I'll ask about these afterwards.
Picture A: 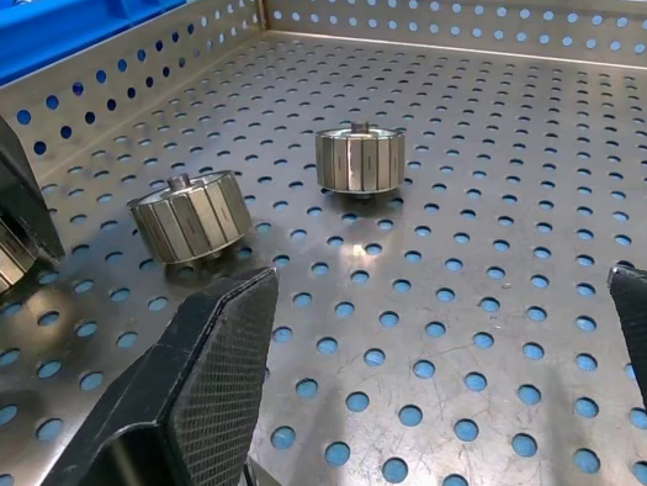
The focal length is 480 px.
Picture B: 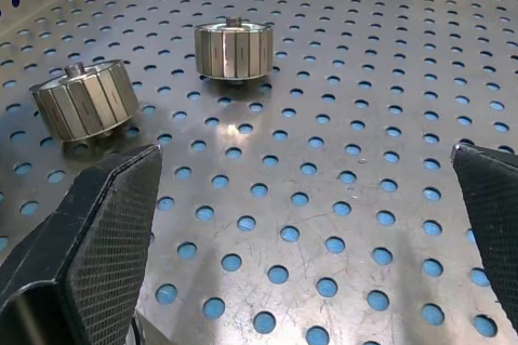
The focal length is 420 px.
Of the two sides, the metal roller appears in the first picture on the left.
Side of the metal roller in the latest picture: left.
